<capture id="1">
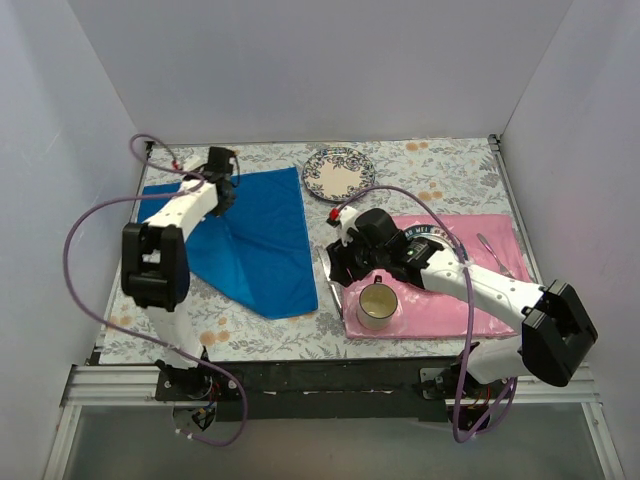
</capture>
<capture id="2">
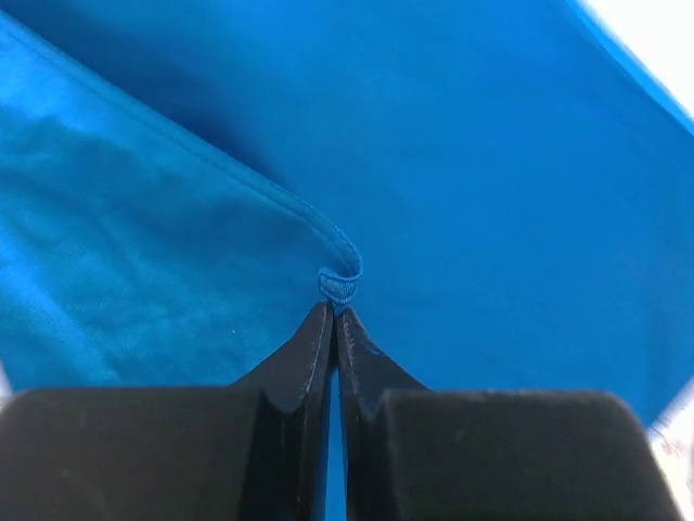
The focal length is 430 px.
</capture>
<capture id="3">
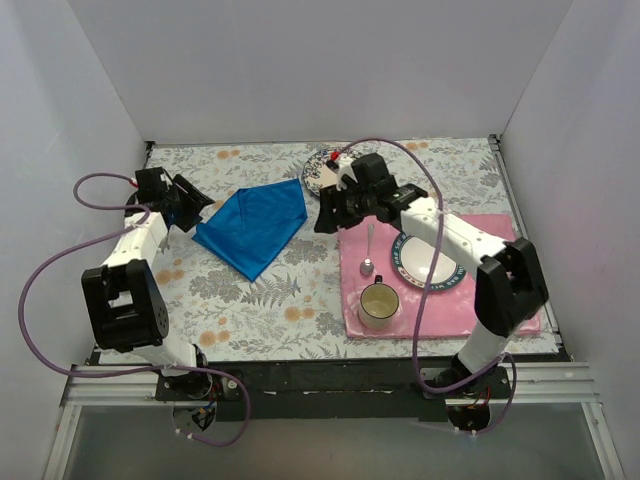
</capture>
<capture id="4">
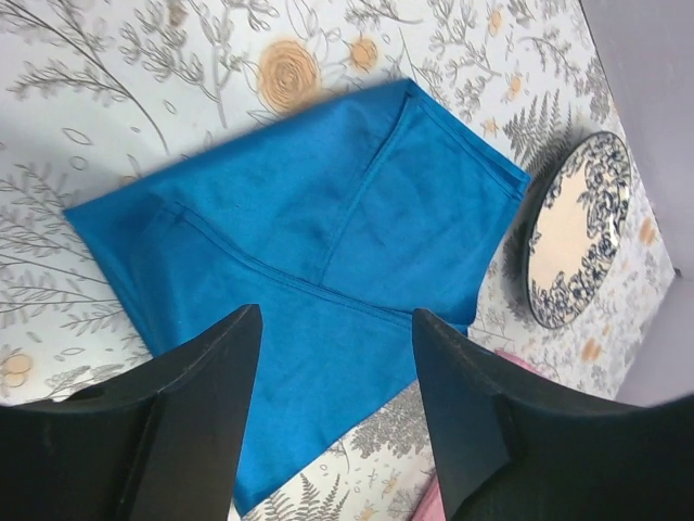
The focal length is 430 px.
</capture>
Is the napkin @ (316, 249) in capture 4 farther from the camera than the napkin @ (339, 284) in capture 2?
yes
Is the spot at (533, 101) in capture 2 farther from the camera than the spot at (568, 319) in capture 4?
no
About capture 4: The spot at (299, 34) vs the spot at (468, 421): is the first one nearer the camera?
no
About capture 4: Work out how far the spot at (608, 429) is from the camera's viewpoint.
~4.3 cm
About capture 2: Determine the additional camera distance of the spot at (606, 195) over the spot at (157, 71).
~3.8 cm
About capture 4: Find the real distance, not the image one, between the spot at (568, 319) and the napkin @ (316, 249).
~36.8 cm
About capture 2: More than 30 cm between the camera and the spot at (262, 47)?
no
